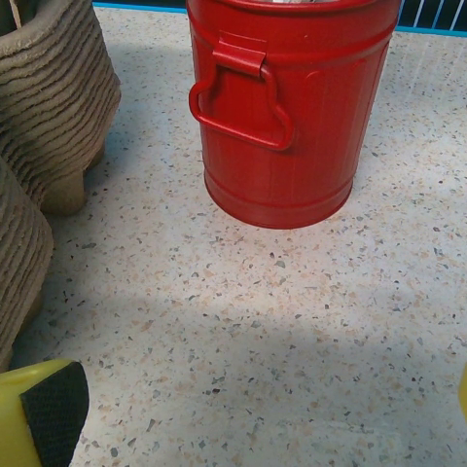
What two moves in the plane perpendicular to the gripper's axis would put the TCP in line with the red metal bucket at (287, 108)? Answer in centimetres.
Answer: Move the gripper 0.7 cm right and 5.2 cm up.
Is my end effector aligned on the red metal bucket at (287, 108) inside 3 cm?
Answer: no
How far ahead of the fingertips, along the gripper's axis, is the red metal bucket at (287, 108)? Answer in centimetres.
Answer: Still 8.5 cm.
